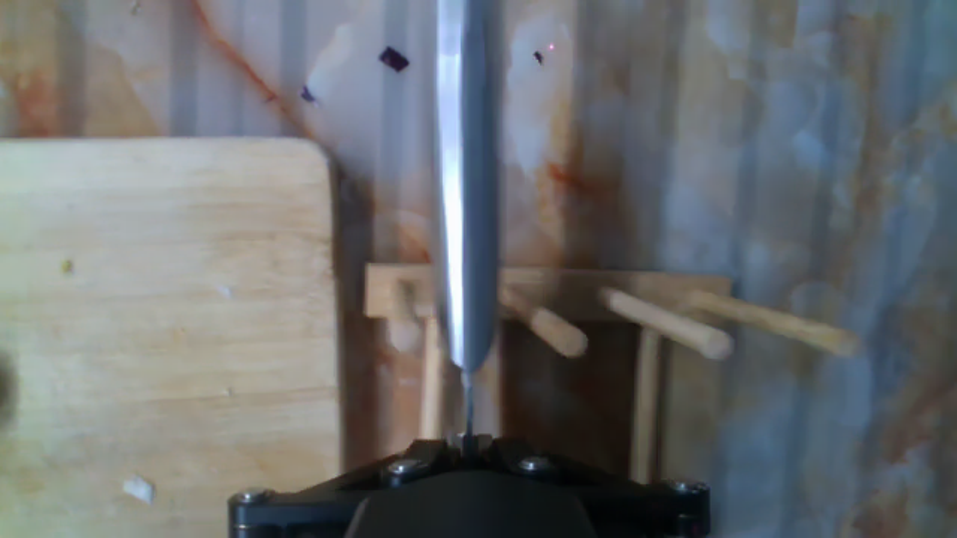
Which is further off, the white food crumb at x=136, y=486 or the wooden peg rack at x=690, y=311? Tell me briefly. The farther one is the wooden peg rack.
